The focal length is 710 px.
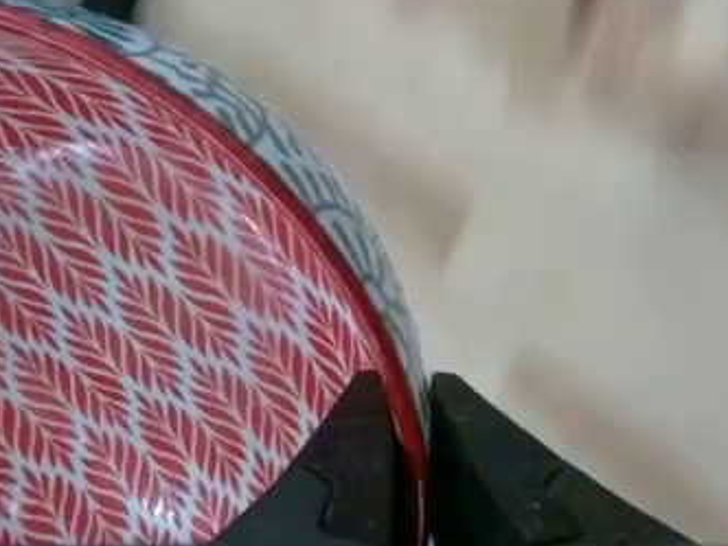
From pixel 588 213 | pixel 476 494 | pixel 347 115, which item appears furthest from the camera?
pixel 347 115

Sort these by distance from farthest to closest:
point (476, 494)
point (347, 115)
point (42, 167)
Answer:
point (347, 115) > point (42, 167) > point (476, 494)

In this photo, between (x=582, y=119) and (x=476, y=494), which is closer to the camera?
(x=476, y=494)

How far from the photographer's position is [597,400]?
35.1 centimetres

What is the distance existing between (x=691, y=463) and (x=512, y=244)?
136 millimetres

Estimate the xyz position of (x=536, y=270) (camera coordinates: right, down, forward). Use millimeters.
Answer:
(89, -1, 373)

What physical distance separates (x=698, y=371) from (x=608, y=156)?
0.352ft

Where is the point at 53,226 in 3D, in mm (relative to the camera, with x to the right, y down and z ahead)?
(-58, -9, 132)

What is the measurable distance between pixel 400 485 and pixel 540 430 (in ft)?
0.993

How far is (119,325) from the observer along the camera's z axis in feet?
0.455

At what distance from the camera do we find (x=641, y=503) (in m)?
0.335

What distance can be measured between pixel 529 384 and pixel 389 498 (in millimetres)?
322

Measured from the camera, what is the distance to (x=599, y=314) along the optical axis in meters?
0.351

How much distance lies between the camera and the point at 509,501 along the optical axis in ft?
0.226

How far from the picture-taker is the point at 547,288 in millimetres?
369

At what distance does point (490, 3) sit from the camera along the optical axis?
1.273 ft

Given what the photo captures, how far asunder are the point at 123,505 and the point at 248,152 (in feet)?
0.310

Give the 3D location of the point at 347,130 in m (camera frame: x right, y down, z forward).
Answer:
(-0.011, -0.091, 0.462)

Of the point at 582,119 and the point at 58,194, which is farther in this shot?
the point at 582,119

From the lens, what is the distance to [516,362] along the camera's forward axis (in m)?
0.382

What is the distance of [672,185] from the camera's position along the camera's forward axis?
1.072 feet

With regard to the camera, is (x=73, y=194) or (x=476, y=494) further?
(x=73, y=194)
